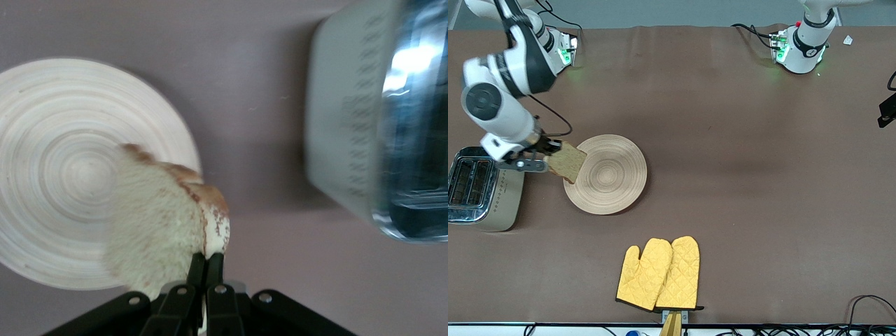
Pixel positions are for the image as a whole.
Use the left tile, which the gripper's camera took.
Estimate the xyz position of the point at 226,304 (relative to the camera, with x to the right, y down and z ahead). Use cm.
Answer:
(0.0, 5.3, 10.5)

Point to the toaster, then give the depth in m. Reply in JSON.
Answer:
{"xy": [364, 119], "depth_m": 0.252}

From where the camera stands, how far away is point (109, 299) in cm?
42.5

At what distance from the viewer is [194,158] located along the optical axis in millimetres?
356

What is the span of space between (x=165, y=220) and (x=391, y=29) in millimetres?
225

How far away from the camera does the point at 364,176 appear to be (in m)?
0.257

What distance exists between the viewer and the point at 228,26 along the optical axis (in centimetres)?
34.1

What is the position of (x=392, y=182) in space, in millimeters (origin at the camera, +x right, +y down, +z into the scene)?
(141, 11, 228)

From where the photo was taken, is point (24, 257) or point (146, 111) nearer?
point (146, 111)

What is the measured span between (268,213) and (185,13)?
0.294 m

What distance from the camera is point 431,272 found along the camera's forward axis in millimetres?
477

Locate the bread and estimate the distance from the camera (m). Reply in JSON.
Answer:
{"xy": [168, 221], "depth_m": 0.164}

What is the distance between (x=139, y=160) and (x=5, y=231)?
1.023ft

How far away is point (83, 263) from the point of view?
1.275ft

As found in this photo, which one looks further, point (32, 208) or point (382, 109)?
point (32, 208)

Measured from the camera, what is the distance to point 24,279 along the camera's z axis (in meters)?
0.401

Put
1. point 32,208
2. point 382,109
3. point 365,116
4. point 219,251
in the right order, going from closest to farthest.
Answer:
point 219,251, point 382,109, point 365,116, point 32,208

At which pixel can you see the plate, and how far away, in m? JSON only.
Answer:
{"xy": [63, 161], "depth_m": 0.355}

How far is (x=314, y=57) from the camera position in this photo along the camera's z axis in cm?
35.9

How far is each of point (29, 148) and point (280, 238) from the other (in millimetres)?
373
